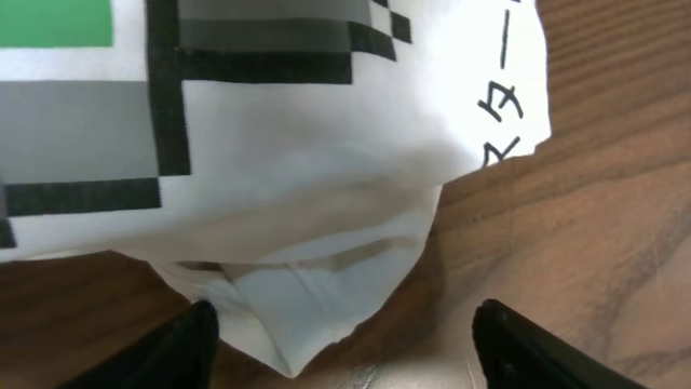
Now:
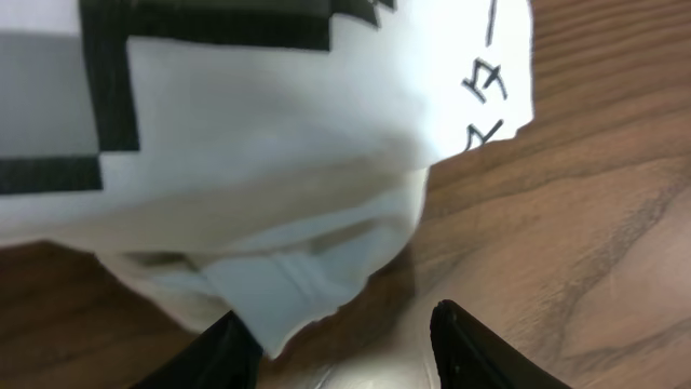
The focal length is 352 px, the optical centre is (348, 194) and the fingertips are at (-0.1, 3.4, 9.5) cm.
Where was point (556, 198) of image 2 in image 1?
[592, 201]
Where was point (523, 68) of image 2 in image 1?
[539, 88]
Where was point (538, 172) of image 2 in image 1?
[571, 176]
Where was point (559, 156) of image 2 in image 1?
[592, 159]
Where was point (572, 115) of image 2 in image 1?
[603, 119]
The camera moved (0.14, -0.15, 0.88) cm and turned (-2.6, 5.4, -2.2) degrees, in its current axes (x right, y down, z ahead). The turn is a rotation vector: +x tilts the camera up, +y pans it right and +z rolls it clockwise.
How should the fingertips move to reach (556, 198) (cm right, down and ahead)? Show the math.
In image 1: (592, 201)
Lens distortion: small
Without the rotation = (592, 201) rotated by (2.6, -5.4, 2.2) degrees = (546, 193)
Parallax in x = 546 - 556 = -10 px
Pixels from centre = 546 - 348 = 198 px
Depth = (focal length × move right - pixels from centre × move ahead) / parallax = (352 × 0.14 - 198 × 0.88) / (-10) = (49.28 - 174.24) / (-10) = -124.96 / (-10) = 12.5 cm
Right of the camera = (x - centre x) × depth / focal length = (556 - 348) × 12.5 / 352 = 7.4 cm
Down from the camera = (y - centre y) × depth / focal length = (198 - 194) × 12.5 / 352 = 0.1 cm
From the fingertips = (right, down, depth) - fingertips = (7.4, 0.1, 12.5) - (-0.1, 3.4, 9.5) = (7.5, -3.3, 3.0) cm
Is that point where the fingertips would close? no
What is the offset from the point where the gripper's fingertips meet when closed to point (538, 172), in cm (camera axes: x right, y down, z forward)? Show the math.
In image 1: (571, 176)
Lens distortion: small
Without the rotation = (571, 176) rotated by (2.6, -5.4, 2.2) degrees = (528, 169)
Parallax in x = 528 - 538 = -10 px
Pixels from centre = 528 - 348 = 180 px
Depth = (focal length × move right - pixels from centre × move ahead) / parallax = (352 × 0.14 - 180 × 0.88) / (-10) = (49.28 - 158.4) / (-10) = -109.12 / (-10) = 10.9 cm
Right of the camera = (x - centre x) × depth / focal length = (538 - 348) × 10.9 / 352 = 5.9 cm
Down from the camera = (y - centre y) × depth / focal length = (172 - 194) × 10.9 / 352 = -0.7 cm
From the fingertips = (right, down, depth) - fingertips = (5.9, -0.7, 10.9) - (-0.1, 3.4, 9.5) = (6.0, -4.1, 1.4) cm
Is that point where the fingertips would close? no
